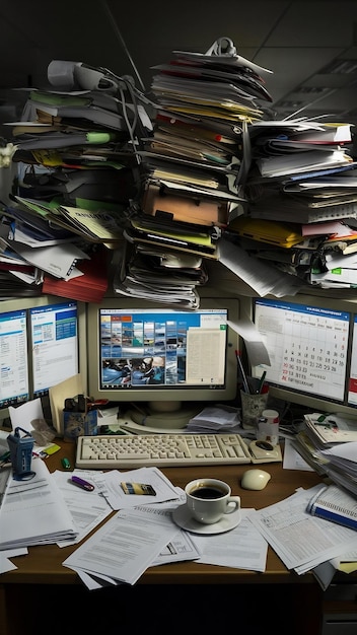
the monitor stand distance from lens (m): 2.33
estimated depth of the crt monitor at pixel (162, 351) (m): 2.30
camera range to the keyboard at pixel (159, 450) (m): 2.16
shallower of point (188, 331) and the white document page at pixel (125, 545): white document page at pixel (125, 545)
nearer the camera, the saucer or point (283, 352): saucer
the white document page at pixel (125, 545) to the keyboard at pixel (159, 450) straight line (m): 0.36
